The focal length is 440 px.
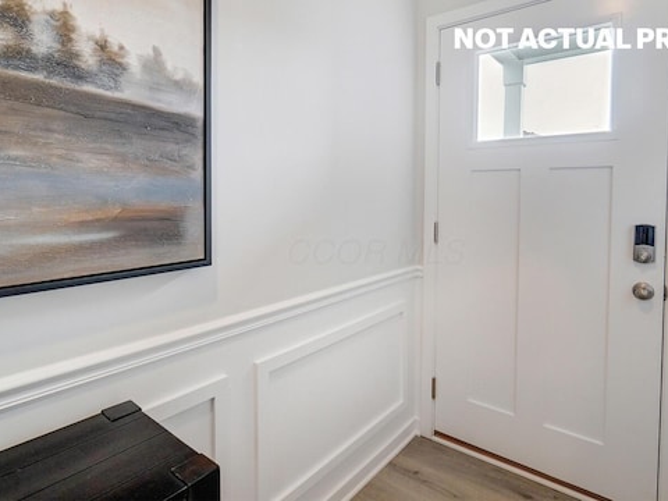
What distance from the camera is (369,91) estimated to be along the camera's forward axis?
1821 mm

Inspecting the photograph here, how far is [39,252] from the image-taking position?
36.8 inches

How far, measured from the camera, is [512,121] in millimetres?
1822

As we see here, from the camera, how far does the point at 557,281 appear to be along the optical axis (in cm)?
175

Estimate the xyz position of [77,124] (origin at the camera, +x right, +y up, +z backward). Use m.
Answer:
(-0.52, 0.26, -0.96)

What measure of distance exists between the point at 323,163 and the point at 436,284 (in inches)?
35.0

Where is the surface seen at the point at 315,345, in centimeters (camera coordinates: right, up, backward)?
(-6, -35, -161)

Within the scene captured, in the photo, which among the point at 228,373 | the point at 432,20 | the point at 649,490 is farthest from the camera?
the point at 432,20

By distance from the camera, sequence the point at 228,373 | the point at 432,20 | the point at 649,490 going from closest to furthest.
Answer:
the point at 228,373
the point at 649,490
the point at 432,20

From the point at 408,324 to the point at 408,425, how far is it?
20.2 inches

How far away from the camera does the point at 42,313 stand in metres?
0.98

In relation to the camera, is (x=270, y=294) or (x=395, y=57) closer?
(x=270, y=294)

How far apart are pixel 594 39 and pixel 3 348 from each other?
2041mm

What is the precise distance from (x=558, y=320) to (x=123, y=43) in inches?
69.2

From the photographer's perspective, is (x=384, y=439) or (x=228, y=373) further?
(x=384, y=439)

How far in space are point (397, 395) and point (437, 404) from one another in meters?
0.25

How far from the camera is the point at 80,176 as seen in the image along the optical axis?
97 centimetres

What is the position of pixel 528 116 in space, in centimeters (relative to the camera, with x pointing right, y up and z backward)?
(82, 56, -178)

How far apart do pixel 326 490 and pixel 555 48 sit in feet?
6.50

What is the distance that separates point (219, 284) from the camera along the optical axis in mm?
1296

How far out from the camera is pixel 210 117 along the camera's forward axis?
3.95ft

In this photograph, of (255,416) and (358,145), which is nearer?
(255,416)

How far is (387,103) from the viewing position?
1.93 metres
